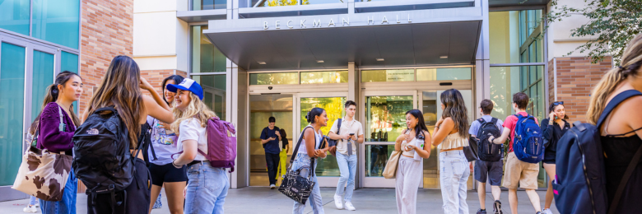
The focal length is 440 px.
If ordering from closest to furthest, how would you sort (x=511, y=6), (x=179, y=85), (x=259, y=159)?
1. (x=179, y=85)
2. (x=511, y=6)
3. (x=259, y=159)

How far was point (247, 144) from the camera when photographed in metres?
10.8

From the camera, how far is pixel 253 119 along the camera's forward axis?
1243 cm

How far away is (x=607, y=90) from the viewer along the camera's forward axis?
219cm

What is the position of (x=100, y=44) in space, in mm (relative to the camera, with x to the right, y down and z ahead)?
(-5038, -1435, 10125)

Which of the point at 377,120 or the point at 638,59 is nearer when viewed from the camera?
the point at 638,59

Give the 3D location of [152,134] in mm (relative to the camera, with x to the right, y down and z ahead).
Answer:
(-1615, 265, 4262)

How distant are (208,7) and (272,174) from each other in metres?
4.31

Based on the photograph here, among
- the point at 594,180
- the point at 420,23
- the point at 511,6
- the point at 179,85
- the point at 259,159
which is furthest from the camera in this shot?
the point at 259,159

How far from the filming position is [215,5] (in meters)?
10.7

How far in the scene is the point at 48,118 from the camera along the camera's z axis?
11.7ft

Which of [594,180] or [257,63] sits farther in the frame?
[257,63]

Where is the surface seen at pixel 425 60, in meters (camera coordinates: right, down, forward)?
(2.33, -1.03, 9.85)

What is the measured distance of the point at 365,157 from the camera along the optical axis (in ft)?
34.3

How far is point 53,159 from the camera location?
366 centimetres

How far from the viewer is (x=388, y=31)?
7.91 meters

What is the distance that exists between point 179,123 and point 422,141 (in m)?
2.70

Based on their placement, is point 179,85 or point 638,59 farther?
point 179,85

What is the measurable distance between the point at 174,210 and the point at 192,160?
0.90 meters

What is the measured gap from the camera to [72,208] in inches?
154

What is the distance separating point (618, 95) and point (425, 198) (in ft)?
21.9

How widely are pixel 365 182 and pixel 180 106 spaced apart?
7.23 meters

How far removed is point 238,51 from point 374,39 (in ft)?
9.17
